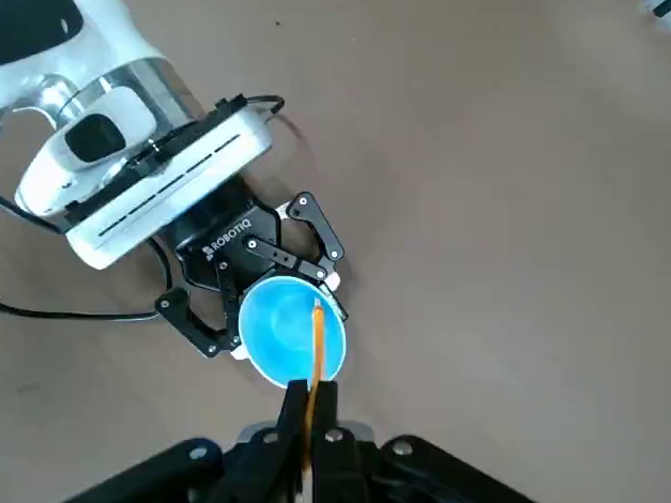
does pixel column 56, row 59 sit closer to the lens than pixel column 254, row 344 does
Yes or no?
yes

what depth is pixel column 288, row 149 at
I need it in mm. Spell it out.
three hundred seventy-five millimetres

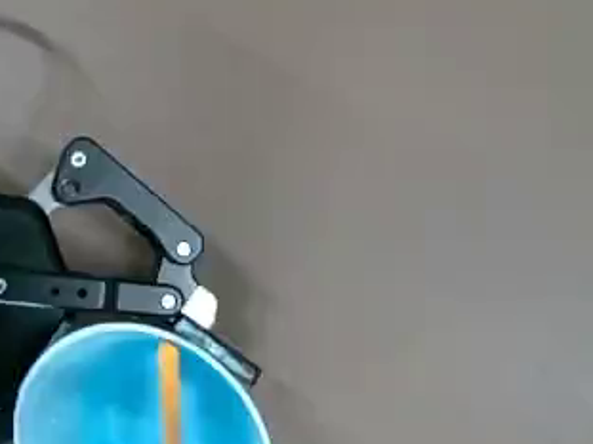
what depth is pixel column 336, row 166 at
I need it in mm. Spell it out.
three hundred seventeen millimetres

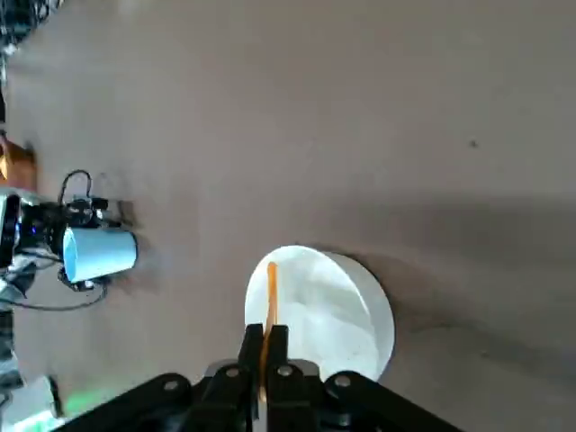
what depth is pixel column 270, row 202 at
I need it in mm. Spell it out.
three hundred seventeen millimetres

